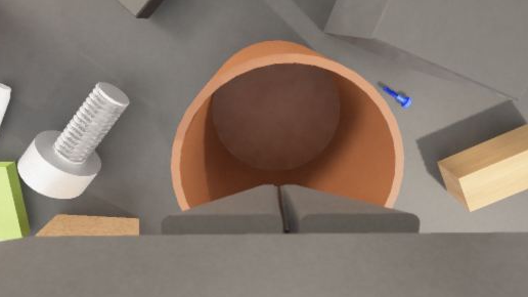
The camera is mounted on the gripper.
> How far forward must the end effector still travel before its fingertips draw level with the bolt at x=72, y=150? [m] Digits only.
0.089
> Move the jaws to point at the box at x=464, y=2: how far each way? [m]
0.061 to the right / 0.059 up
> With respect to the gripper, is the mug at x=287, y=130 located on the left or on the right?
right
> Fingertips to the block at x=503, y=166: how far? [m] Digits only.
0.164
